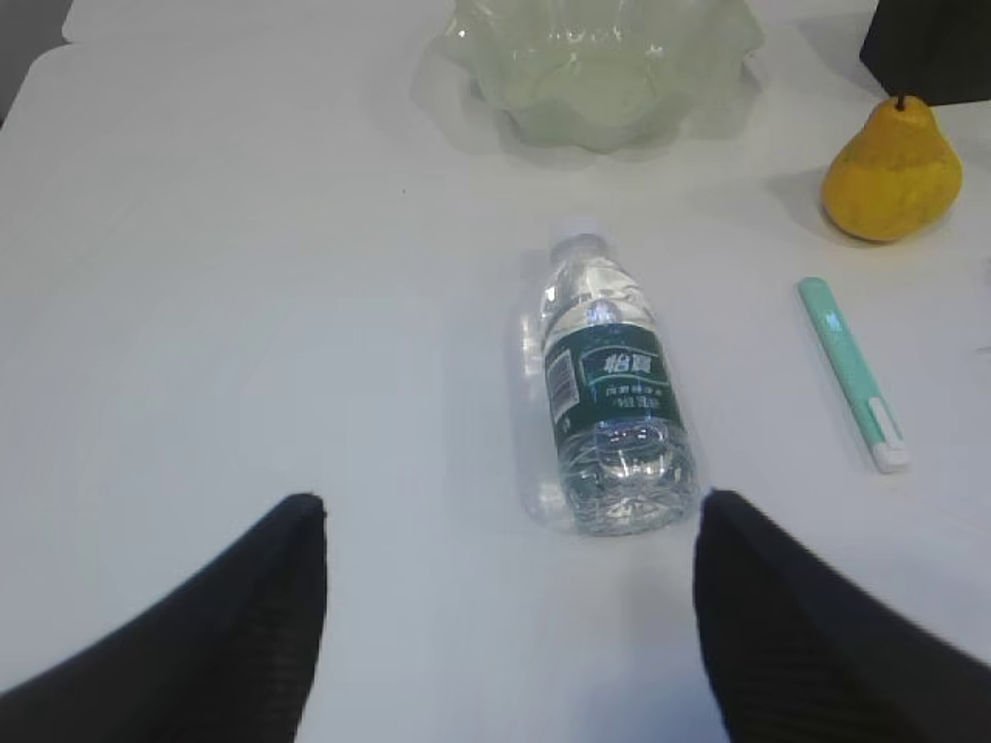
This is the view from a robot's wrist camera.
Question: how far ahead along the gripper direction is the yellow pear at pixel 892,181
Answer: 33.4 centimetres.

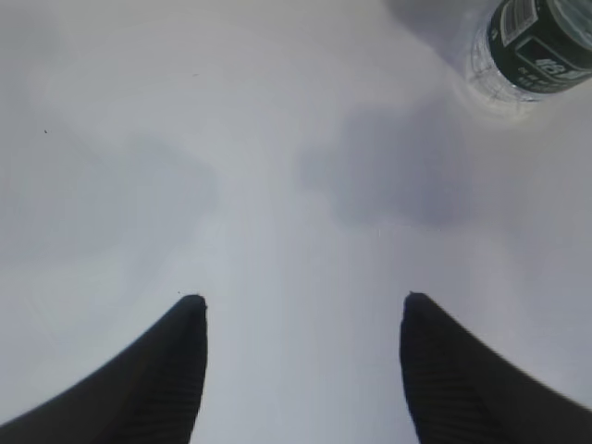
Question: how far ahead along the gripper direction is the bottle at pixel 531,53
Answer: 12.2 centimetres.

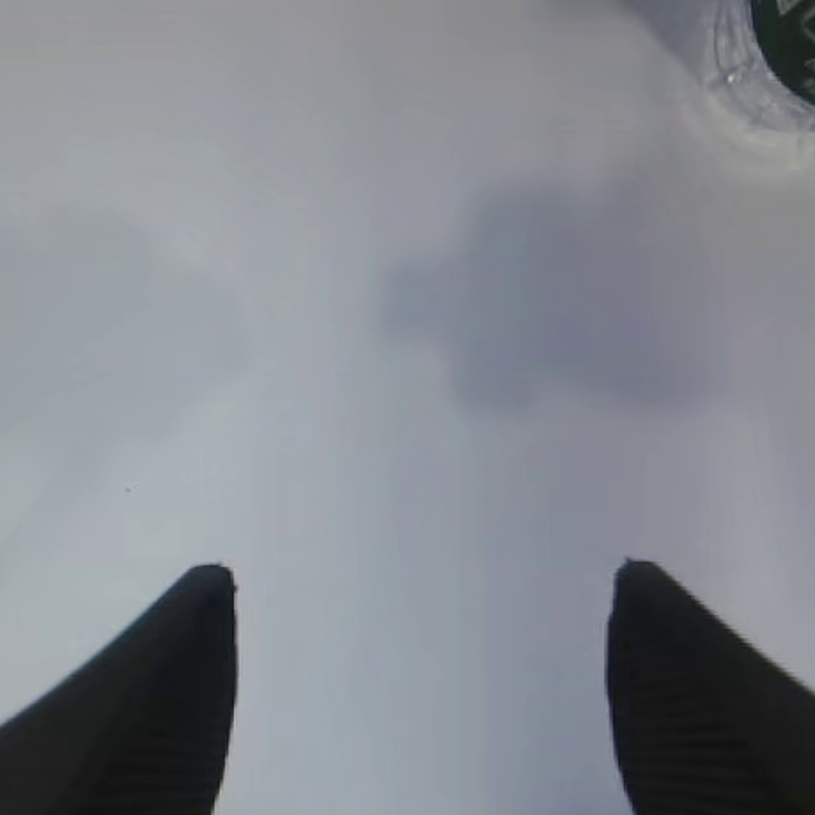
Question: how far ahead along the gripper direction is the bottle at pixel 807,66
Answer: 13.6 centimetres.

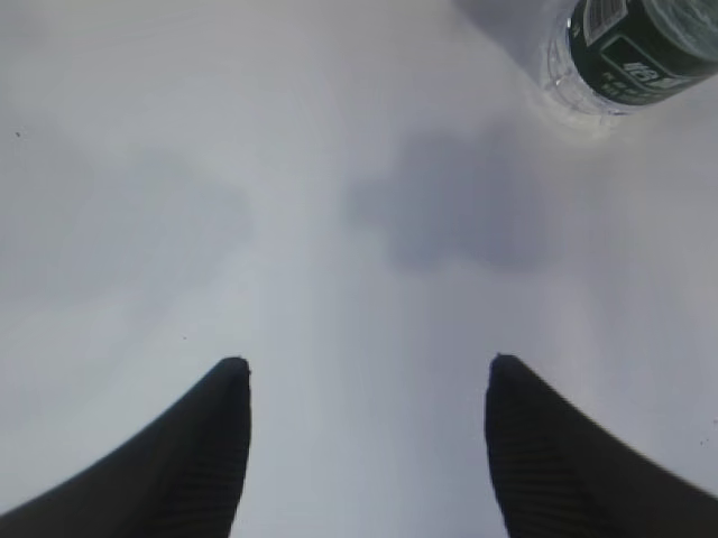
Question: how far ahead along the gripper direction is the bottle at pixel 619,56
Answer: 12.5 centimetres.

